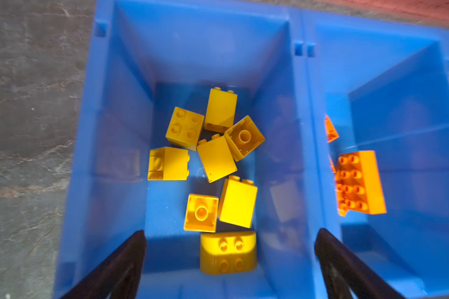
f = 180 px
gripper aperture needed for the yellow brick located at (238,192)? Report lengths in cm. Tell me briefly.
The yellow brick located at (238,192) measures 3.6 centimeters across.
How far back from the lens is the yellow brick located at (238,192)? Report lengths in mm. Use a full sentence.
The camera is separated from the yellow brick located at (238,192) by 189 millimeters.
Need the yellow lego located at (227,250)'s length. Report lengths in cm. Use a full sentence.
End to end, the yellow lego located at (227,250) spans about 5.9 centimeters.
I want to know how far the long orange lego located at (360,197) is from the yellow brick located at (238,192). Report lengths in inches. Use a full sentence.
The distance from the long orange lego located at (360,197) to the yellow brick located at (238,192) is 5.4 inches.
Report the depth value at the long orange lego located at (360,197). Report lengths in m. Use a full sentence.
In this image, the depth of the long orange lego located at (360,197) is roughly 0.202 meters.
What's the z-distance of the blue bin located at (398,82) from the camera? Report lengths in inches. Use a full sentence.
The blue bin located at (398,82) is at a depth of 8.1 inches.
